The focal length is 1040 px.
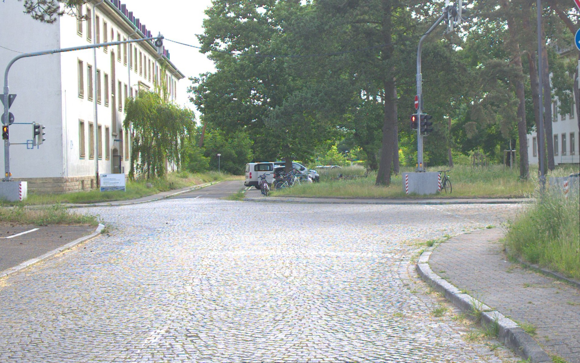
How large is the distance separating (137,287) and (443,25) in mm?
32562

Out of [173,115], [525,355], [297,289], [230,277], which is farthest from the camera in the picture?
[173,115]

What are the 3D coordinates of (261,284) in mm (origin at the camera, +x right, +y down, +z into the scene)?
(-337, 1340, 13142)

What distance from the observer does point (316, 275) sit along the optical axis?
14252mm

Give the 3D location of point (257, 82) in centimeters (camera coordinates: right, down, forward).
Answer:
(-178, -548, 6015)

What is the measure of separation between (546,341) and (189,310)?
3907 mm

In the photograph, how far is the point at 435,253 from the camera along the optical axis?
55.4 feet

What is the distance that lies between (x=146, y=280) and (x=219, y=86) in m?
49.6

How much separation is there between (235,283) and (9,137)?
141 feet

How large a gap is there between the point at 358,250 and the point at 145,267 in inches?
170

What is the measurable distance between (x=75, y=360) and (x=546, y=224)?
27.8ft

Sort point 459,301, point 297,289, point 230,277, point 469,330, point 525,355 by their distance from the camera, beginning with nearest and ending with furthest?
point 525,355
point 469,330
point 459,301
point 297,289
point 230,277

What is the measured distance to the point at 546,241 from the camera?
571 inches

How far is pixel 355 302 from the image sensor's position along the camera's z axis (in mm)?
11455

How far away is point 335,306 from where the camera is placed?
36.9 feet

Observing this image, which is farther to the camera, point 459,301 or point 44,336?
point 459,301

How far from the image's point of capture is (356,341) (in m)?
9.04

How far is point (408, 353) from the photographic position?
27.7 feet

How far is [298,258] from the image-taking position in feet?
55.1

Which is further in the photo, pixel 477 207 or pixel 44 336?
pixel 477 207

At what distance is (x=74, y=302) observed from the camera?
1176cm

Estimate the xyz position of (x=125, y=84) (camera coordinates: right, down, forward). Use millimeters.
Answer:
(-11325, -6441, 71914)

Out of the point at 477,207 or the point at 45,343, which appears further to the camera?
the point at 477,207
